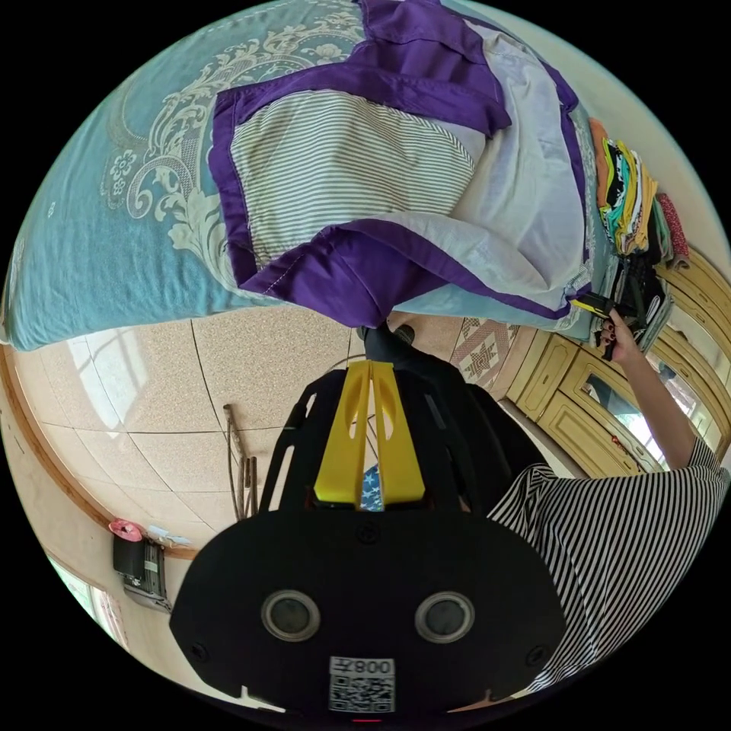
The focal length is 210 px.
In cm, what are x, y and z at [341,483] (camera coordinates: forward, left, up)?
(6.4, 0.9, -3.7)

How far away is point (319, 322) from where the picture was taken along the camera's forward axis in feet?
2.29

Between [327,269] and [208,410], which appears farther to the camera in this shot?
[208,410]

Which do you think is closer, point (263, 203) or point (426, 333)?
point (263, 203)

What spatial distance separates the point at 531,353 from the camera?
1.33 meters

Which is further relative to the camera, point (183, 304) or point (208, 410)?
point (208, 410)

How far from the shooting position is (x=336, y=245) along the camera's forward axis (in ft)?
0.44

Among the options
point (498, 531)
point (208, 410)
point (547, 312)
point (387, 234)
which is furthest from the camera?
point (208, 410)

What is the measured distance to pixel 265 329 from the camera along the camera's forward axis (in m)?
0.64

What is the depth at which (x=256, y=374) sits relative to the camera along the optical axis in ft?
2.33

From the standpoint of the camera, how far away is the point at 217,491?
94.9 cm

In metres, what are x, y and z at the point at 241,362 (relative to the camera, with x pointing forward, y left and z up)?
(0.666, 0.438, 0.028)

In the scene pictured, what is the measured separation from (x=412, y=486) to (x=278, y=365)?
2.442ft

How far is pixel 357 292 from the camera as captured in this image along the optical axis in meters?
0.16

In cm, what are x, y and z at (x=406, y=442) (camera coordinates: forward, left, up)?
(7.7, -1.5, -2.7)

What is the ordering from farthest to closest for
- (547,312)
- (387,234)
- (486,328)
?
(486,328), (547,312), (387,234)

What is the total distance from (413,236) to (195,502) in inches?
66.20

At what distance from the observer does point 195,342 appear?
1.859ft

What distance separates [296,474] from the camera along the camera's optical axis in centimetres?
6.5

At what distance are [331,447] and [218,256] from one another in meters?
0.19

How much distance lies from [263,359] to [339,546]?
0.74 m

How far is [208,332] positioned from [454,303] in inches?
27.61

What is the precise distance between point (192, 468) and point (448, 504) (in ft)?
4.20
